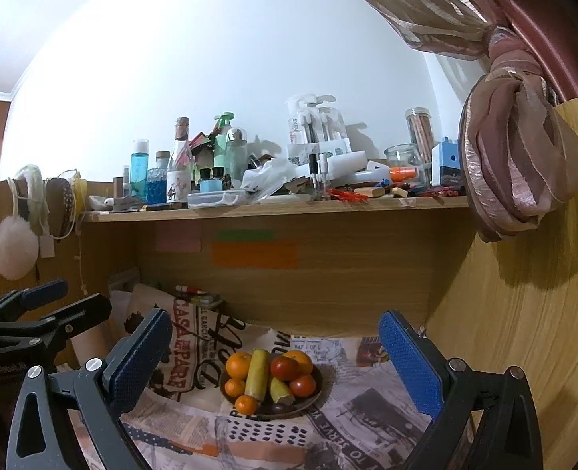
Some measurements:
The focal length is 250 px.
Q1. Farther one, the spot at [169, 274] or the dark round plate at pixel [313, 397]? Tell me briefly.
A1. I'd go with the spot at [169, 274].

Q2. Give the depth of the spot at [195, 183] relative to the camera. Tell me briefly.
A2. Its depth is about 418 mm.

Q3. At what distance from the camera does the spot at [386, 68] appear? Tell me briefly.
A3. Approximately 476 mm.

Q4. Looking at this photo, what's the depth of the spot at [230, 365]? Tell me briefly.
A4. Somewhere near 416 mm.

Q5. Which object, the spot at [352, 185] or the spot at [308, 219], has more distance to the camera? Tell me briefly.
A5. The spot at [308, 219] is the more distant one.

